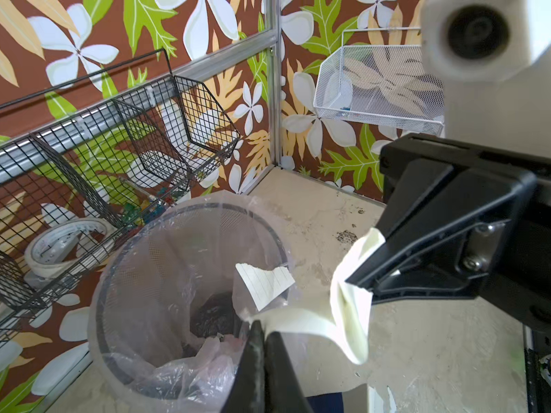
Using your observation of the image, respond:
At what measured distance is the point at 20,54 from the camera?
0.841 feet

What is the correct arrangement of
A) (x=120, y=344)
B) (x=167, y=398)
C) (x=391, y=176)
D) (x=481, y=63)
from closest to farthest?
(x=481, y=63)
(x=391, y=176)
(x=167, y=398)
(x=120, y=344)

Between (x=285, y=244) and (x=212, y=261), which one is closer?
(x=285, y=244)

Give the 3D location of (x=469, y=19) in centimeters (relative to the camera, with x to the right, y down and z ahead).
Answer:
(6.7, -6.1, 8.3)

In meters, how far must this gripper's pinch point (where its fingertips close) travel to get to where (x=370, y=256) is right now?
0.057

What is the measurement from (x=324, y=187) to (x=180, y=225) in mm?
534

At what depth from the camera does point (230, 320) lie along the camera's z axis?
1.608 feet

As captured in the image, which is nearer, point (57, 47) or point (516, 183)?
point (516, 183)

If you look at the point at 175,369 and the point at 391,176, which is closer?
the point at 391,176

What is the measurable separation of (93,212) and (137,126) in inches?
6.51

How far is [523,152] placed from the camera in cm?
11.4

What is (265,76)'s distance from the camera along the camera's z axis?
69.4 centimetres

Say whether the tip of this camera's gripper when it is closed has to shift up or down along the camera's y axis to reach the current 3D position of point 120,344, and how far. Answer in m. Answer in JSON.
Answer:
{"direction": "down", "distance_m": 0.091}

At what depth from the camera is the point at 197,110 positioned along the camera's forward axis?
1.671ft

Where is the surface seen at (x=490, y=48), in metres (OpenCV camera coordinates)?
(0.075, -0.052, 0.085)

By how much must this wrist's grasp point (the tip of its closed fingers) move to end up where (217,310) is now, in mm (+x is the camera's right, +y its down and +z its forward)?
(-122, 161, 399)

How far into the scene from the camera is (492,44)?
0.274 feet

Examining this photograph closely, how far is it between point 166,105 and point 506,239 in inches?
19.15

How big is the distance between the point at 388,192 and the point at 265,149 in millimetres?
713

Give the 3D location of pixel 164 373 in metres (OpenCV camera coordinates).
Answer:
(-0.105, 0.147, 0.213)

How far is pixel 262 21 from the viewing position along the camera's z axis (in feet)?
1.960

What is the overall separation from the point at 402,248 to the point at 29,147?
0.408 metres

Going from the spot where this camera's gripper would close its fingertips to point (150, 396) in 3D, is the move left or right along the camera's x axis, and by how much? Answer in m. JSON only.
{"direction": "left", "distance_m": 0.109}

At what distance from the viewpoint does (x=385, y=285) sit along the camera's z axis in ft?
0.375

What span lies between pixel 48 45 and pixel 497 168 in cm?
45.5

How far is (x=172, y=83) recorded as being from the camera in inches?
16.00

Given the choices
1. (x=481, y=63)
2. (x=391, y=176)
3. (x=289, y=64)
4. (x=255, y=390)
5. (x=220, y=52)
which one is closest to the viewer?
(x=255, y=390)
